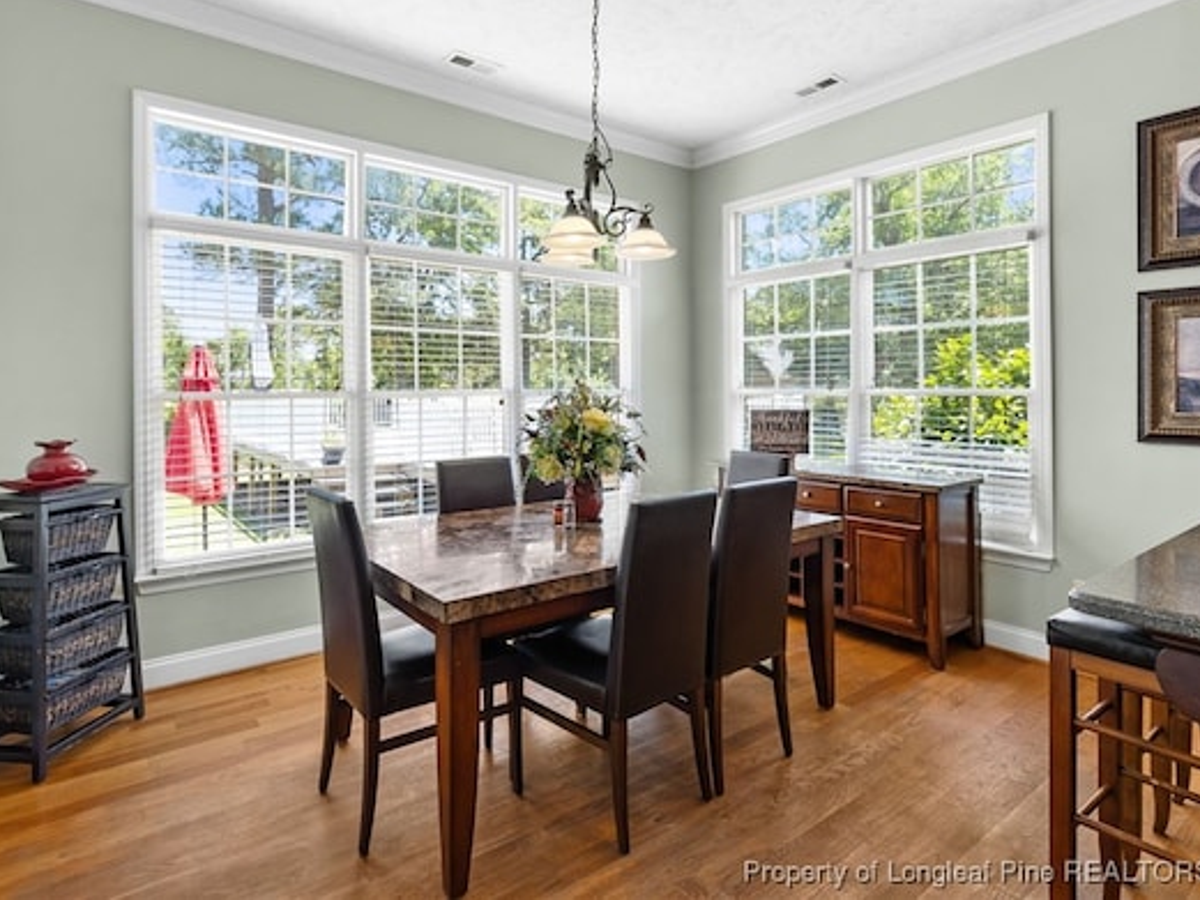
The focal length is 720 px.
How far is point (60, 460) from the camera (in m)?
2.723
